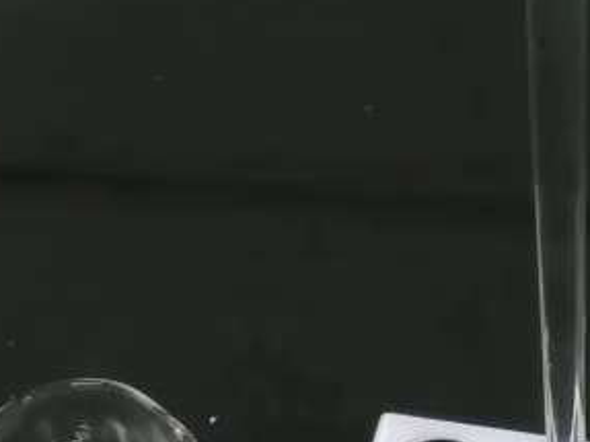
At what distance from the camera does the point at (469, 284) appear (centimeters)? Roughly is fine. 54 centimeters
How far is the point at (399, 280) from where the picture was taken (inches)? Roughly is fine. 22 inches
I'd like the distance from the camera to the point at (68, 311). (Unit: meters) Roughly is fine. 0.57 meters
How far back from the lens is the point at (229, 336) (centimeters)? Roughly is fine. 54 centimeters
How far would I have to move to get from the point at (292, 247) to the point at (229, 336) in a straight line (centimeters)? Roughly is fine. 6 centimeters
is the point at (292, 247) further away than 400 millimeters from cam Yes
